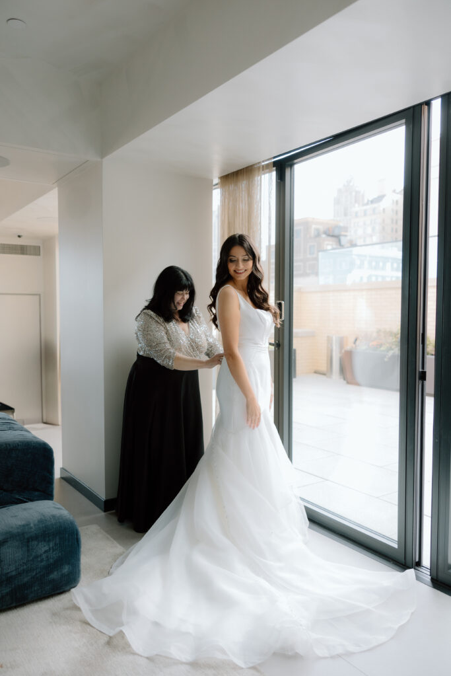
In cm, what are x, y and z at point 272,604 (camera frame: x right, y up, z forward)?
(19, -109, 214)

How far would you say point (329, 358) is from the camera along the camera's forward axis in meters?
3.26

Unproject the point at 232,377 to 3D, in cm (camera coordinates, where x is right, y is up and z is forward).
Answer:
(4, -20, 267)

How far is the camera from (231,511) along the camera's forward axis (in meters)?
2.49

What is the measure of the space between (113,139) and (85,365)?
1.57 m

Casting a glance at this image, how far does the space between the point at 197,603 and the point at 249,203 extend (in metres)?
2.47

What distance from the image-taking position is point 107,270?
348 centimetres

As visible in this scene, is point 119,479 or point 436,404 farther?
point 119,479

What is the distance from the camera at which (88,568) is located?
2714mm

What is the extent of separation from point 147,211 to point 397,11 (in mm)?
2186

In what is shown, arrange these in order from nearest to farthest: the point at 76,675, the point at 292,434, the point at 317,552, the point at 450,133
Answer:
the point at 76,675 < the point at 450,133 < the point at 317,552 < the point at 292,434

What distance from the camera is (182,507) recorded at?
262 cm

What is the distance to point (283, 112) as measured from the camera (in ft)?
8.70

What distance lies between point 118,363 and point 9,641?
182 cm

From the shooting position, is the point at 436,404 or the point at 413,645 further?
the point at 436,404

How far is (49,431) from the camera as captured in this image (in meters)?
6.15

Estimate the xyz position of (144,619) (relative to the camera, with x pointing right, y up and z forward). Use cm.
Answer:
(-33, -116, 215)

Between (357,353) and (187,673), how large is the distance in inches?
72.7

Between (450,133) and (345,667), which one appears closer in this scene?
(345,667)

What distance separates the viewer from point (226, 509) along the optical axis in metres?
2.50

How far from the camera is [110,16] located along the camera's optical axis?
2.66m

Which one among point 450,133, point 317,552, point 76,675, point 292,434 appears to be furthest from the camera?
point 292,434

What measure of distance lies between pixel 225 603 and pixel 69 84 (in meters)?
3.13
